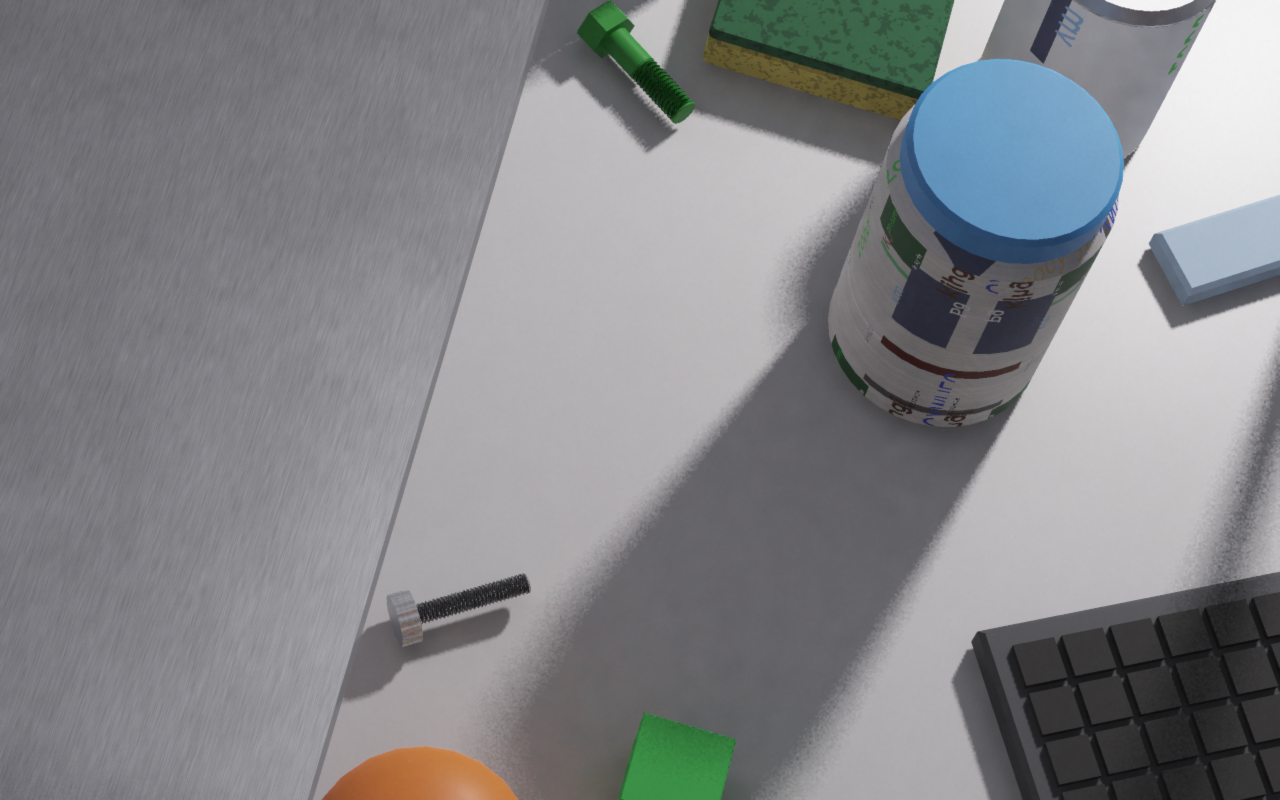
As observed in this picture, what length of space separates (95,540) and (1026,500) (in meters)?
0.78

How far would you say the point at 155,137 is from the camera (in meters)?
1.80

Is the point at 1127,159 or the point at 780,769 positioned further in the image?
the point at 1127,159

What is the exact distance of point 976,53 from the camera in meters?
1.14

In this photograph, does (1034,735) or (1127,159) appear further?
(1127,159)

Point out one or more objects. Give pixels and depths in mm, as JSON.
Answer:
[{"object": "jar", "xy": [975, 241], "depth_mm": 936}]

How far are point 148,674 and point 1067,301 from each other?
0.81 metres

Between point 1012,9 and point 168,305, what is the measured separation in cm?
81.4

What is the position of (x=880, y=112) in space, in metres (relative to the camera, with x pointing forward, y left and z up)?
(1.112, -0.097, 0.116)

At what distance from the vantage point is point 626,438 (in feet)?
3.39

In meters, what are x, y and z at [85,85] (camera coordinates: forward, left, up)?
(1.810, 0.364, 0.206)

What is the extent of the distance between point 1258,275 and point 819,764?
277mm

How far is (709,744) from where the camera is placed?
94.6 cm

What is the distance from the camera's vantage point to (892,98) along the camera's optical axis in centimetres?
110.1

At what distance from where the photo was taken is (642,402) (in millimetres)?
1041

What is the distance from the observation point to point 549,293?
1.06 m

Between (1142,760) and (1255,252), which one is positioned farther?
(1255,252)

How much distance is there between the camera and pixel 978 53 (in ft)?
3.73
